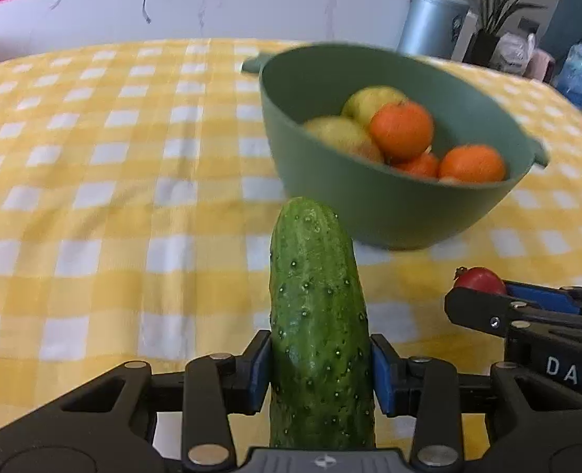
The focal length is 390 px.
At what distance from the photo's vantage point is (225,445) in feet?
0.212

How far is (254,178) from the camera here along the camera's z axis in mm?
287

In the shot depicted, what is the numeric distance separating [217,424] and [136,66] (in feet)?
1.459

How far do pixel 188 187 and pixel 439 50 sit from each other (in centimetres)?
157.9

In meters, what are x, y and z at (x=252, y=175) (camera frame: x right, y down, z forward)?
(-0.029, -0.045, 0.290)

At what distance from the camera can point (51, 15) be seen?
3.968 ft

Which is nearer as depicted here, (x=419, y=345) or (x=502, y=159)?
(x=419, y=345)

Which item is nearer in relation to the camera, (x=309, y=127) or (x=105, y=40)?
(x=309, y=127)

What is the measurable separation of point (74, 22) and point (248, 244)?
5.347ft

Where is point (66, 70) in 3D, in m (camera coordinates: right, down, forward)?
(-0.283, -0.207, 0.397)

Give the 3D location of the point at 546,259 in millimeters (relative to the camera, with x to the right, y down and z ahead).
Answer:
(208, 17, 271)

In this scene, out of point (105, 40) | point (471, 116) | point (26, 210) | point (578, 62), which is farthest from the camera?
point (578, 62)

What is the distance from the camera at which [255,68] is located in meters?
0.248

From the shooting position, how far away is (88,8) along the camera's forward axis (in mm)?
1246

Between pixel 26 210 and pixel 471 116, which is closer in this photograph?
pixel 26 210

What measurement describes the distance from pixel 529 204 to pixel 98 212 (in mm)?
364

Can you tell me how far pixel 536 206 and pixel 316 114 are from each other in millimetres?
224

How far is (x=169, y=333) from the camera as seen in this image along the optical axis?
19.5cm

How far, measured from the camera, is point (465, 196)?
189 millimetres

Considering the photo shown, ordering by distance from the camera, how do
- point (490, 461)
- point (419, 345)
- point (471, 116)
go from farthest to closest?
point (471, 116) → point (419, 345) → point (490, 461)

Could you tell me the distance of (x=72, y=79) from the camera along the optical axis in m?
0.378

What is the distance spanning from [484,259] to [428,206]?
10.0 cm

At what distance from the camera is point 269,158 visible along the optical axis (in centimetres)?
30.6
